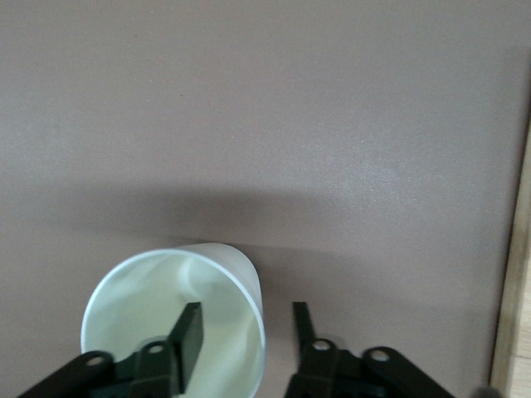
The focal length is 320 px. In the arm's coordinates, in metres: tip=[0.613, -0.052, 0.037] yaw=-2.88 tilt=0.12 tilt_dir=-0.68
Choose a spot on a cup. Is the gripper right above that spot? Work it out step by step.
Cup: at (135, 306)
Where the gripper would land: (254, 294)
Error right in the image ≈ -0.057 m
Error up in the image ≈ 0.006 m, after correcting for the viewing angle (in raw pixels, the point is below the landing spot)
Image right, in the arm's axes = (cos(yaw), sin(yaw)) = (cos(-2.88), sin(-2.88)) = (-0.966, -0.259)
Image up, in the arm's axes = (-sin(yaw), cos(yaw)) = (0.259, -0.966)
Move = error right · image right + error up · image up = -0.057 · (-0.966, -0.259) + 0.006 · (0.259, -0.966) = (0.057, 0.009) m
Target = tip + move = (0.613, -0.052) + (0.057, 0.009) = (0.670, -0.043) m
Distance to move = √(0.057² + 0.009²) = 0.058 m
Lined up (within 0.02 m)? 0.058 ≥ 0.02, so no
